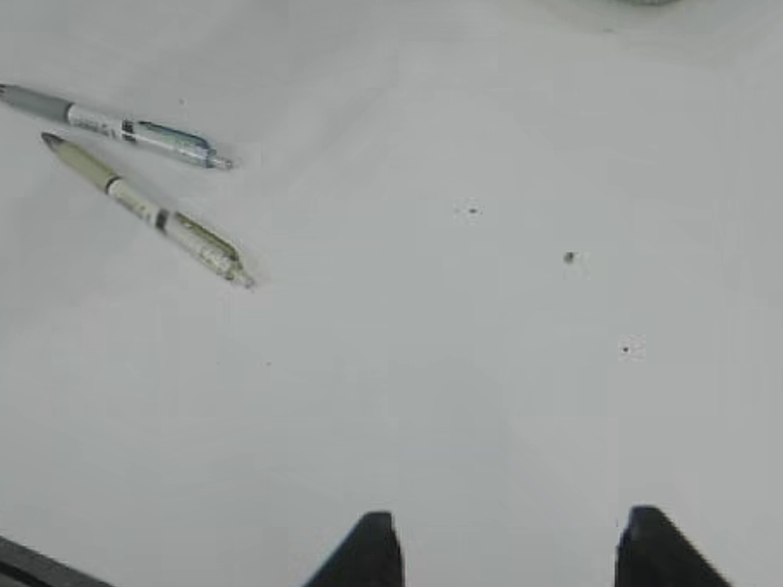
What's the depth to the silver-grey pen at (x=170, y=141)?
A) 45.9 cm B) 69.7 cm
A

Would a move to the left bring the gripper in line with the silver-grey pen at (x=170, y=141)?
A) No B) Yes
B

